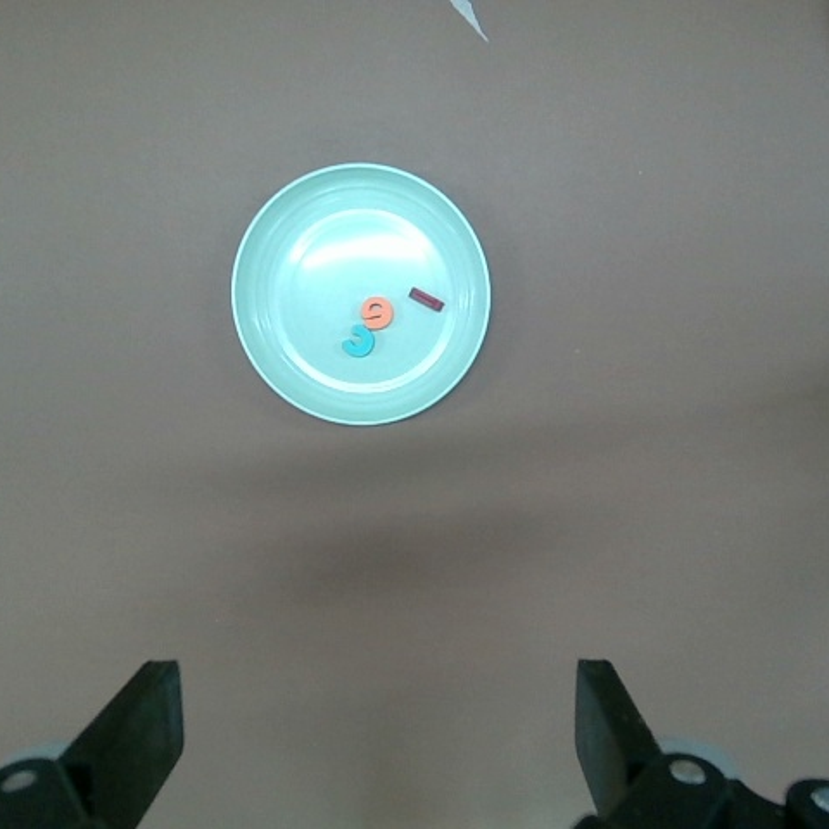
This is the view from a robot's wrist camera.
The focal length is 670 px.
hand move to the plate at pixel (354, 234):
left by 43 mm / up by 176 mm / forward by 372 mm
